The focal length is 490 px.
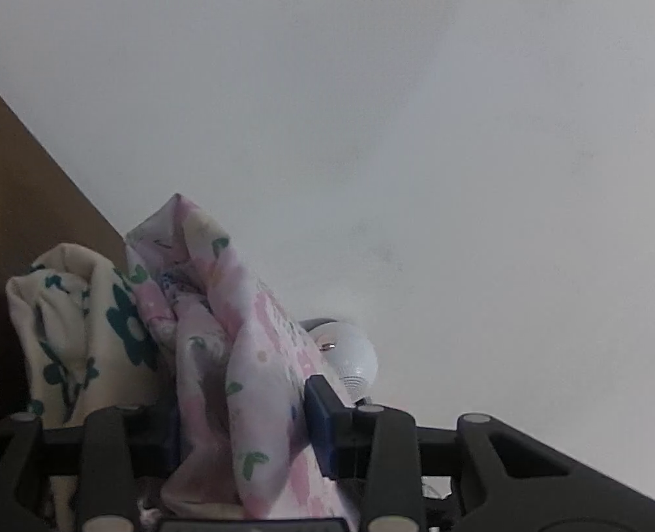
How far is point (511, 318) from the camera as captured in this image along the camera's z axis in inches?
22.91

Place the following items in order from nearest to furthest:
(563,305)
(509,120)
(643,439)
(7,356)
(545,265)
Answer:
(7,356)
(509,120)
(545,265)
(563,305)
(643,439)

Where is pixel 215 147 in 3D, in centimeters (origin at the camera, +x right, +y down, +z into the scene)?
(-6.9, -7.4, 29.3)

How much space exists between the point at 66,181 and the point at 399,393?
50.6 cm

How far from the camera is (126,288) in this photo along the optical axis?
5.89 inches

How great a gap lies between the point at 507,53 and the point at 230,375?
30.1cm

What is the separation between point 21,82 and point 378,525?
0.27 meters

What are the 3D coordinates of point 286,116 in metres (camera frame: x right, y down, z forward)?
(-0.024, -0.093, 0.293)

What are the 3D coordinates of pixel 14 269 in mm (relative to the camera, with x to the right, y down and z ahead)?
(-129, 1, 173)

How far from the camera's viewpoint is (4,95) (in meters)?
0.21

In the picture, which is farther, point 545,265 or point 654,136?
point 545,265

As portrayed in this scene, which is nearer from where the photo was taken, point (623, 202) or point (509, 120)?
point (509, 120)

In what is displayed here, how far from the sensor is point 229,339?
0.451 ft

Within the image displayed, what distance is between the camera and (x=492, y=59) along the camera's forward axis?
308mm

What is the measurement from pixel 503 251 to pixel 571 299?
0.704 ft

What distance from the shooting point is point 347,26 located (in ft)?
0.86

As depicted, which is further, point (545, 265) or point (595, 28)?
point (545, 265)

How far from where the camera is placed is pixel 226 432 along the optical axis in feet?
0.42

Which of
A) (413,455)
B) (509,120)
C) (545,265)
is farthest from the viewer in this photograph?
(545,265)

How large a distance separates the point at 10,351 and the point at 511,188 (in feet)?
1.30

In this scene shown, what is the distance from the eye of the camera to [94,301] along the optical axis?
13.7cm

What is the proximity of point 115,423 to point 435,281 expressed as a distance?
409 mm

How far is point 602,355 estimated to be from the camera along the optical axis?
2.694 ft
